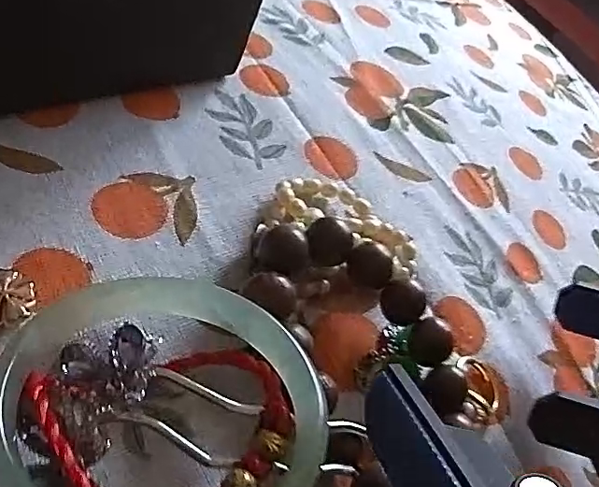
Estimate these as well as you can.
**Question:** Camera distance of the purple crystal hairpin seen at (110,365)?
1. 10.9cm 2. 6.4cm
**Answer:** 1

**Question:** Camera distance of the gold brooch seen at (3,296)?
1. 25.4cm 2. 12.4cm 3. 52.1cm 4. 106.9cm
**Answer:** 2

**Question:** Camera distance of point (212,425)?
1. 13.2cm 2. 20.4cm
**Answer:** 1

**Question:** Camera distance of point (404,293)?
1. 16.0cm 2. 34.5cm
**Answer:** 1

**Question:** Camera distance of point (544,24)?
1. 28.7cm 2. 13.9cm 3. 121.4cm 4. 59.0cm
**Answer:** 3

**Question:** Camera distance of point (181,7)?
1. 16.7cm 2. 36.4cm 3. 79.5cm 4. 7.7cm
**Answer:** 1

